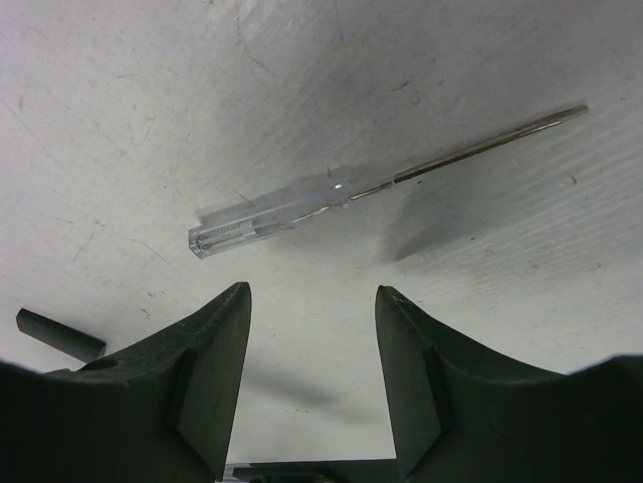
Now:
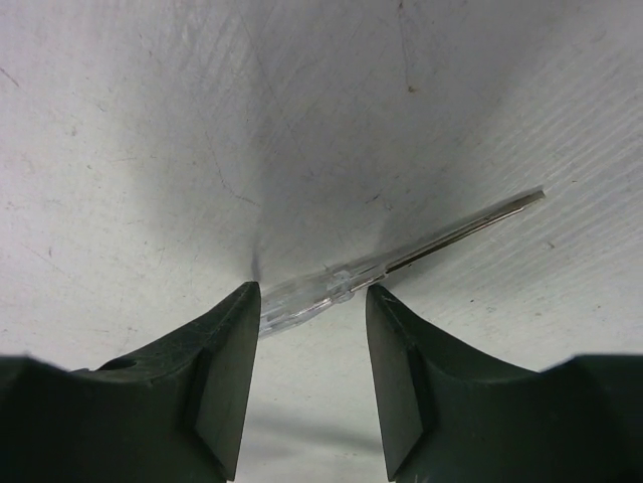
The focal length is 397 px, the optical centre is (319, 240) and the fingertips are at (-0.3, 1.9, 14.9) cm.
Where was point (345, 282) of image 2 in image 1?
[347, 190]
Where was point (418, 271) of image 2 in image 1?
[426, 190]
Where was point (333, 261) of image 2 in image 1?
[338, 162]
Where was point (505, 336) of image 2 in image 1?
[495, 289]
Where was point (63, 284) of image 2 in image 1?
[31, 150]
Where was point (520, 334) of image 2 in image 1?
[511, 288]
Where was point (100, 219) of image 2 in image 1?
[87, 66]
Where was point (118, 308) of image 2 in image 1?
[88, 193]
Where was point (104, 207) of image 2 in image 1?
[95, 48]
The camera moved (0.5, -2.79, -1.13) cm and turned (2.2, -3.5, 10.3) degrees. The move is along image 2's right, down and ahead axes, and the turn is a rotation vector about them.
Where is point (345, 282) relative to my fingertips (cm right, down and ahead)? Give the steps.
Match in image 1: (347, 190)
Lens distortion: small
Corrected for the turn = (347, 190) rotated by (-2.2, 3.5, -10.3) degrees = (363, 199)
Shift in y = 199 - 282 = -83 px
Pixels from centre = 199 - 240 = -41 px
Depth = (focal length * move down - pixels from centre * move ahead) / shift = (397 * (-2.79) - (-41) * (-1.13)) / (-83) = (-1107.63 - 46.33) / (-83) = -1153.96 / (-83) = 13.9 cm
Right of the camera = (x - centre x) * depth / focal length = (345 - 319) * 13.9 / 397 = 0.9 cm
Down from the camera = (y - centre y) * depth / focal length = (282 - 240) * 13.9 / 397 = 1.5 cm
From the fingertips = (right, down, depth) - fingertips = (0.9, 1.5, 13.9) - (-0.3, 1.9, 14.9) = (1.2, -0.4, -1.0) cm
Between the fingers? yes
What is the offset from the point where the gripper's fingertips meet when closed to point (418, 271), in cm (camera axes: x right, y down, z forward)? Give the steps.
Match in image 1: (426, 190)
Lens distortion: small
Corrected for the turn = (426, 190) rotated by (-2.2, 3.5, -10.3) degrees = (442, 184)
Shift in y = 184 - 271 = -87 px
Pixels from centre = 184 - 240 = -56 px
Depth = (focal length * move down - pixels from centre * move ahead) / shift = (397 * (-2.79) - (-56) * (-1.13)) / (-87) = (-1107.63 - 63.28) / (-87) = -1170.91 / (-87) = 13.5 cm
Right of the camera = (x - centre x) * depth / focal length = (418 - 319) * 13.5 / 397 = 3.4 cm
Down from the camera = (y - centre y) * depth / focal length = (271 - 240) * 13.5 / 397 = 1.1 cm
From the fingertips = (right, down, depth) - fingertips = (3.4, 1.1, 13.5) - (-0.3, 1.9, 14.9) = (3.7, -0.8, -1.4) cm
Between the fingers? maybe
